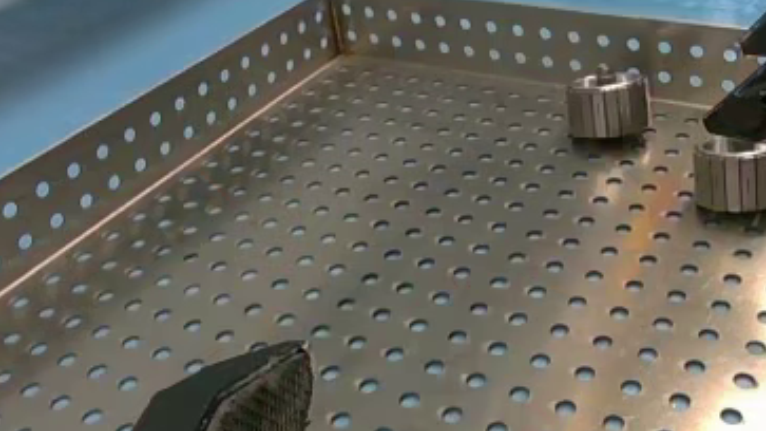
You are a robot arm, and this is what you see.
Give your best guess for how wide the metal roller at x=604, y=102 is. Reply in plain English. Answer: The physical width of the metal roller at x=604, y=102 comes out to 0.033 m.
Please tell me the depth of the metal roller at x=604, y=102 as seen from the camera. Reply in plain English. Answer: Relative to the camera, the metal roller at x=604, y=102 sits at a depth of 0.343 m.
